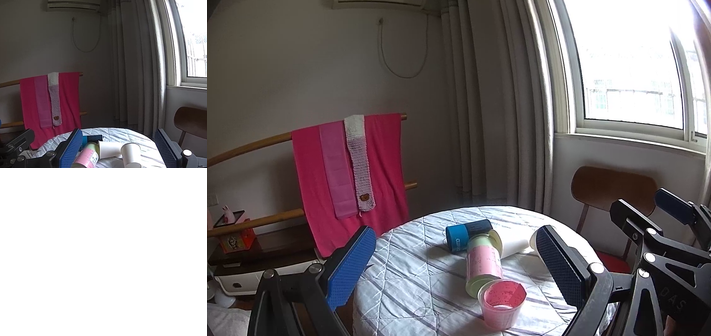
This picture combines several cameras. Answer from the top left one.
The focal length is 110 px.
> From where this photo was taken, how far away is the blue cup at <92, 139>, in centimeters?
Roughly 42.8 cm.
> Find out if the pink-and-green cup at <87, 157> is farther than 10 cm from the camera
yes
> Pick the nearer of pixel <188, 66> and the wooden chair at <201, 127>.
The wooden chair at <201, 127> is in front.
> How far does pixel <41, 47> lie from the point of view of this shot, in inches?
About 54.7 in.
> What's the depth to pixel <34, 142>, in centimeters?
Estimated at 100.1 cm.
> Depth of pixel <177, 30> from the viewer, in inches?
Estimated at 32.8 in.
